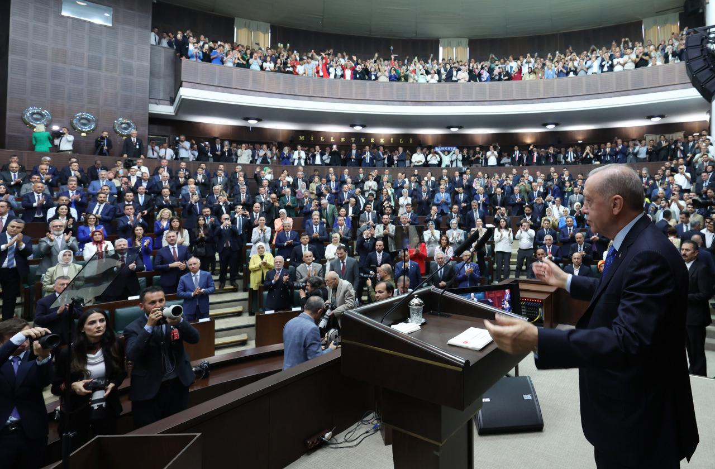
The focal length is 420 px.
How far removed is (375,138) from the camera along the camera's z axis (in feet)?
49.0

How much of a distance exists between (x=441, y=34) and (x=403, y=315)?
50.9ft

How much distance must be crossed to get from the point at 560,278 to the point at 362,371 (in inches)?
31.1

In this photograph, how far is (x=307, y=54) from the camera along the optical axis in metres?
13.2

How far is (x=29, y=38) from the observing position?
33.9 ft

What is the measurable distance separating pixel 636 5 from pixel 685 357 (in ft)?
52.7

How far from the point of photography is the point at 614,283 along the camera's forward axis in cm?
116

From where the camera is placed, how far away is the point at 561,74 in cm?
1257

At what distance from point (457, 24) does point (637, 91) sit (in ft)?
20.0

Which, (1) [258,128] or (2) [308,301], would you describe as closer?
(2) [308,301]

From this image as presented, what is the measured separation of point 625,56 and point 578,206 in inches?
280

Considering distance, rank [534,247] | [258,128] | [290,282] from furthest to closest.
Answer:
1. [258,128]
2. [534,247]
3. [290,282]

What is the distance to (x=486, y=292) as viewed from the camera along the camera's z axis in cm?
221

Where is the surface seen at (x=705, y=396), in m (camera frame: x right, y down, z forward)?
(2.66, 1.24, 3.21)

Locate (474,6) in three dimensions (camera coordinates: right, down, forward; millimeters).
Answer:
(3751, -7297, 13477)

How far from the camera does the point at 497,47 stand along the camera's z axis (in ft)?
50.4

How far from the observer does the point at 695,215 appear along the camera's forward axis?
6.10 m

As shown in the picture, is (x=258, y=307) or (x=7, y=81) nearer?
(x=258, y=307)

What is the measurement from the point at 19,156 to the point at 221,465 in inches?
382

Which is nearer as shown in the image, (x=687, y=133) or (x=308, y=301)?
(x=308, y=301)

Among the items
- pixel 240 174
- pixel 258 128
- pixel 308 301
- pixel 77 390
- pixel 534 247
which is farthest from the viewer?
pixel 258 128

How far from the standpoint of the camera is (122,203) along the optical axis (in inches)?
262

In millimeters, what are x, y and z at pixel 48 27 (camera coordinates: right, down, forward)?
(-7757, -5206, 10547)
